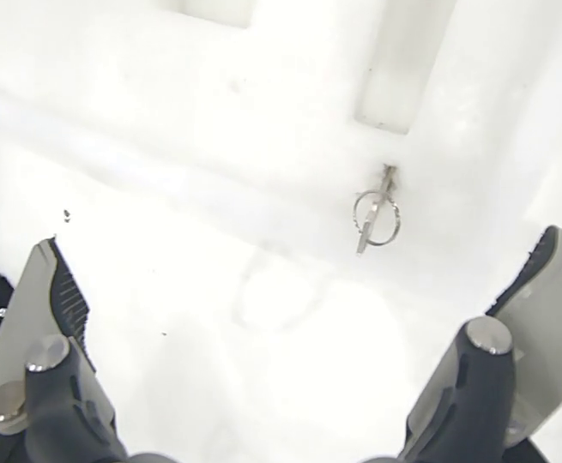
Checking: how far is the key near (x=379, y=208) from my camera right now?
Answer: ~0.163 meters.
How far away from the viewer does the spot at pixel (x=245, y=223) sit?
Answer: ~0.218 meters.
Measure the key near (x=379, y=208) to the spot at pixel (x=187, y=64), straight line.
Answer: ~0.103 meters.
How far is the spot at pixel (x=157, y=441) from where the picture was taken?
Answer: ~0.332 meters.
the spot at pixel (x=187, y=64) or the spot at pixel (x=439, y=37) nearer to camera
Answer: The spot at pixel (x=439, y=37).
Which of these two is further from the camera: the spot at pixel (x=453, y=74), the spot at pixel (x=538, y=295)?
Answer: The spot at pixel (x=453, y=74).
